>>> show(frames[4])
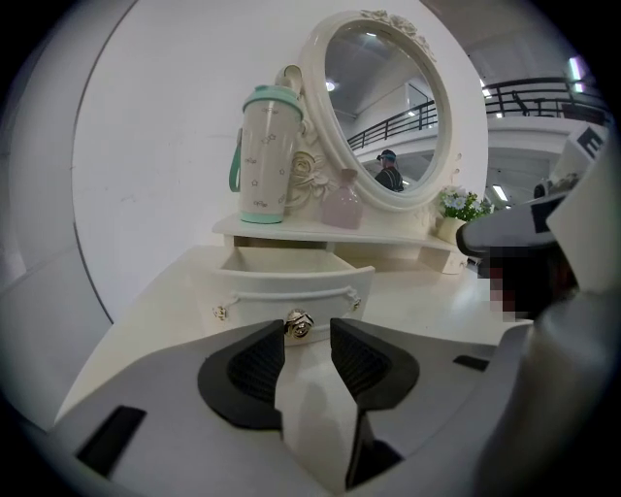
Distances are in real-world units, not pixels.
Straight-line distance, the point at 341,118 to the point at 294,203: 216mm.
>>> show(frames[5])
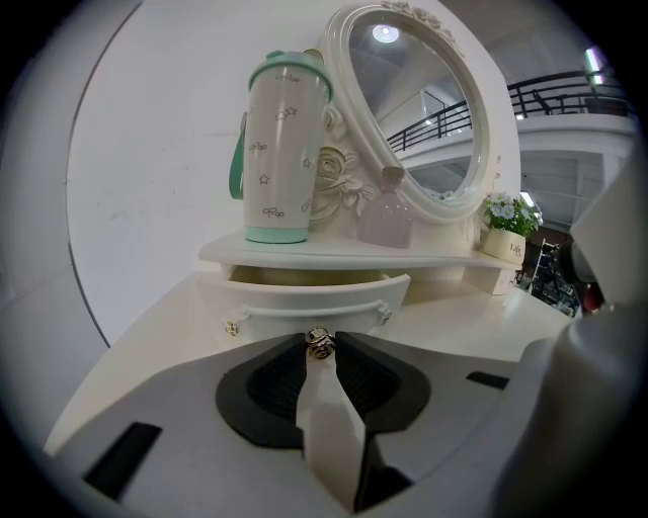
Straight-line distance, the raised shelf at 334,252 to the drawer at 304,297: 48mm.
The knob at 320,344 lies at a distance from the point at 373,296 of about 52mm.
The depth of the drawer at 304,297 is 94mm.
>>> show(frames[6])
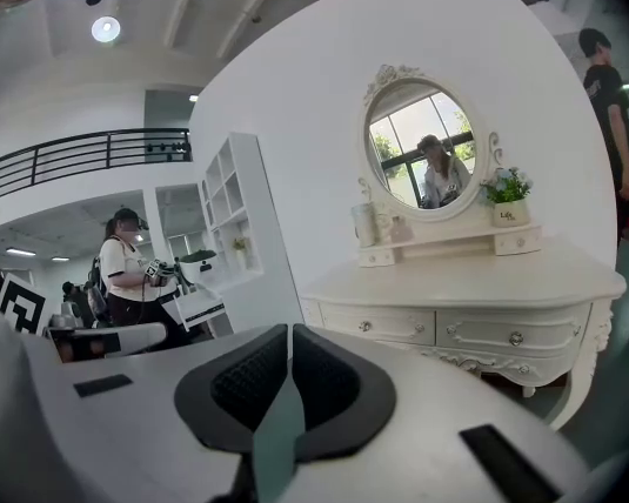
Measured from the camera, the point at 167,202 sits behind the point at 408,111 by 1911mm.
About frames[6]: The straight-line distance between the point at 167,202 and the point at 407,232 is 3617mm.
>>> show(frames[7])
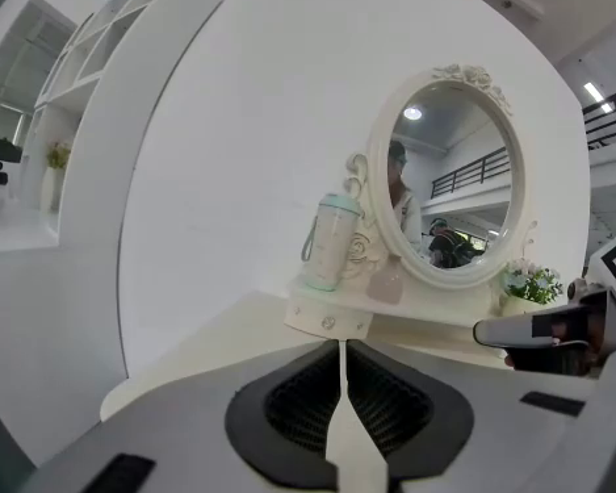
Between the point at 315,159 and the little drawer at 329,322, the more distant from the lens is the point at 315,159.
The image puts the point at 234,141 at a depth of 534mm.
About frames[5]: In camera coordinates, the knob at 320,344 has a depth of 97mm.
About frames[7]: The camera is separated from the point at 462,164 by 434mm.
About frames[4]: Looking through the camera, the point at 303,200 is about 289mm away.
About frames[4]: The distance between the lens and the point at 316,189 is 292mm.
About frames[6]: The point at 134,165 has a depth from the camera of 1956mm.
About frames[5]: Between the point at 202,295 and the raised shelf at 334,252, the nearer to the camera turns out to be the raised shelf at 334,252.
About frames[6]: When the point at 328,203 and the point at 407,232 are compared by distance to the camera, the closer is the point at 407,232.
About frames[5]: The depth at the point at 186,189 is 202mm.
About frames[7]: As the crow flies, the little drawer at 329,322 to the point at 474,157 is 613mm.
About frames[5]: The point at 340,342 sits 93mm from the camera.
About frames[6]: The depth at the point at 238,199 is 1310mm.
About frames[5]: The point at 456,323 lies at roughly 177mm from the camera.
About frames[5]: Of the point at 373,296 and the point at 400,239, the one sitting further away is the point at 400,239.
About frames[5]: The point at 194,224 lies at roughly 223mm from the camera.
